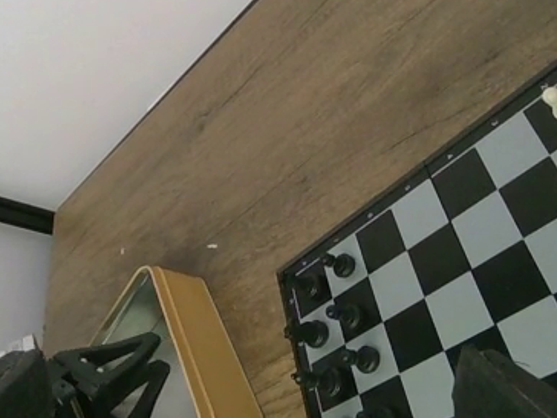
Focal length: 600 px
point (403, 326) distance from point (522, 218) (centimetres): 9.0
point (101, 328) camera distance (centimetres): 57.5
closer: point (403, 326) or point (31, 37): point (403, 326)
